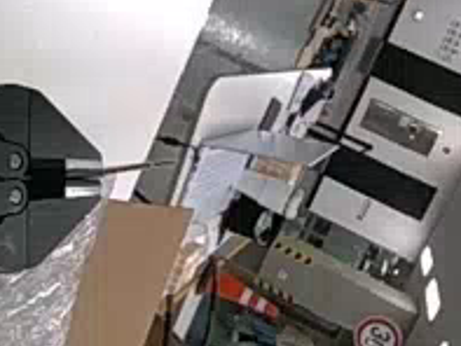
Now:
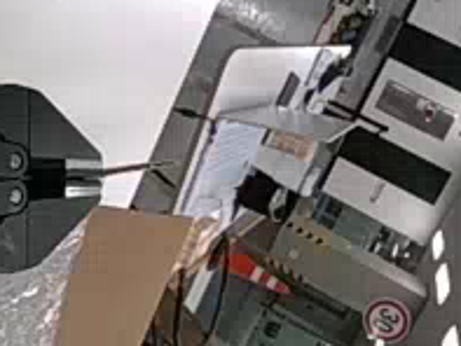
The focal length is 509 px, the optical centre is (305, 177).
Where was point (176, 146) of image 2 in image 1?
[158, 175]
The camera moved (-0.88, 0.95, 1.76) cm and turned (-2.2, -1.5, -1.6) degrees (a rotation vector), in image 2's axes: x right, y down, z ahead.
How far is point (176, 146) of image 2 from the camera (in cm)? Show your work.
Match in image 1: (158, 175)
Lens distortion: small
With the camera's turn undone = (158, 175) rotated by (2.2, 1.5, 1.6) degrees = (173, 152)
Parallax in y = 152 - 146 = 6 px, too small to triangulate
Estimated depth ≈ 274.6 cm
